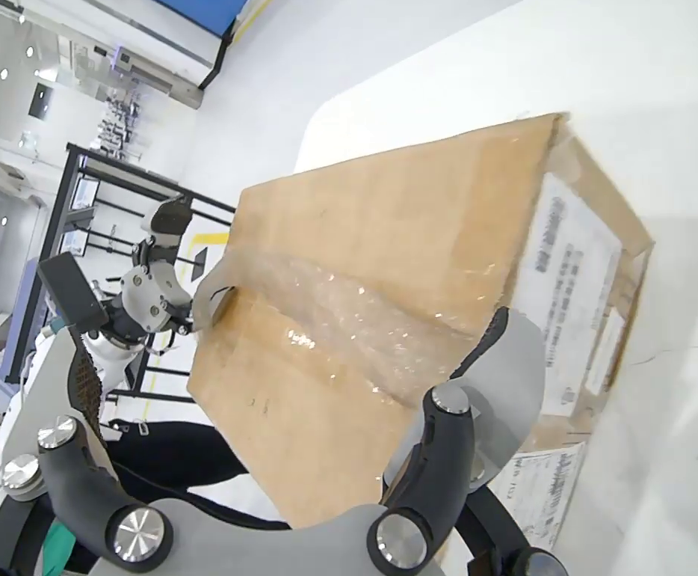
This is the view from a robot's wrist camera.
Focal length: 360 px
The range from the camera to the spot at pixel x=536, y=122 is 16.1 centimeters.
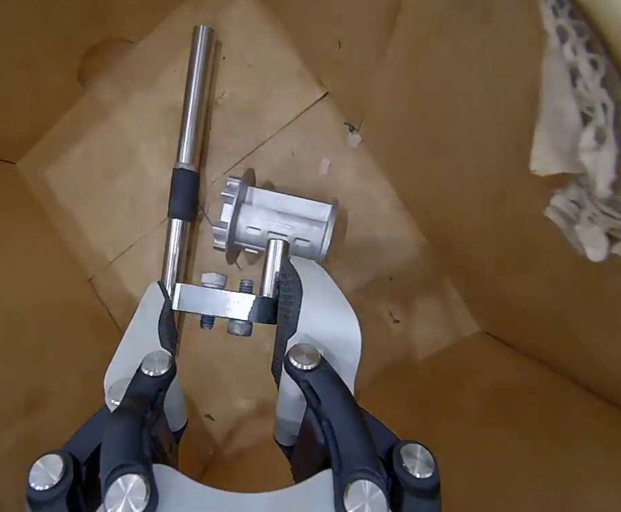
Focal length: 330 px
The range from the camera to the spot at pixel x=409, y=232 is 22.0 centimeters.
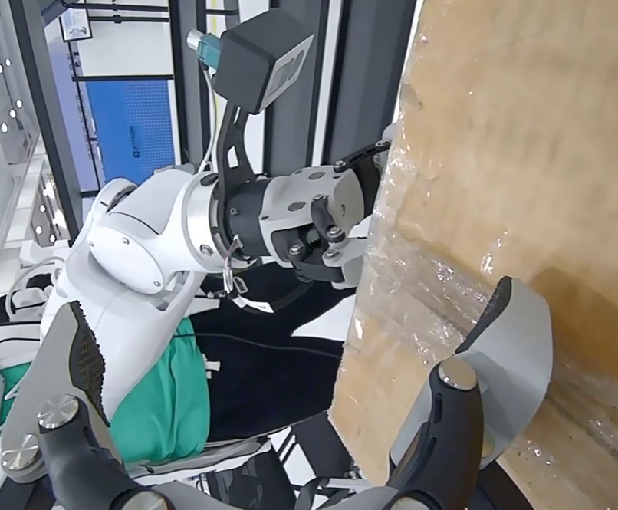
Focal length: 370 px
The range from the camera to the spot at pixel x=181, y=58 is 103.1 centimeters.
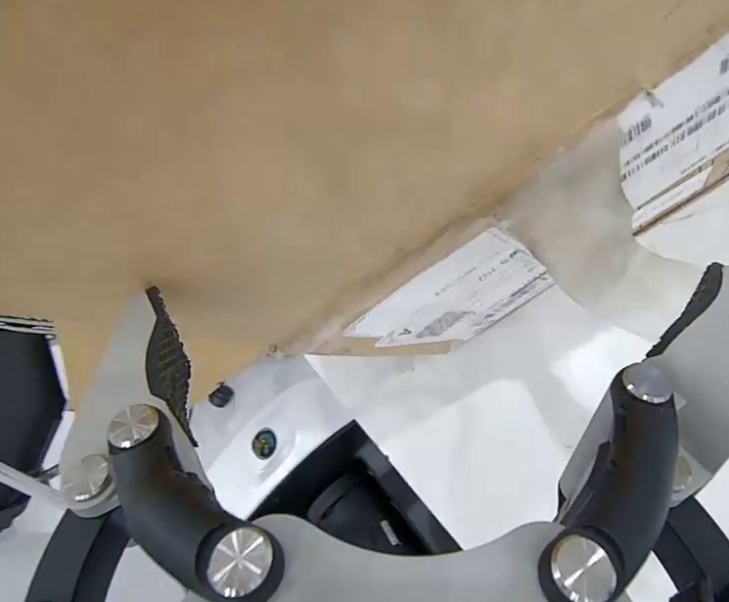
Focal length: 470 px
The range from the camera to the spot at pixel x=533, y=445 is 27.8 centimeters.
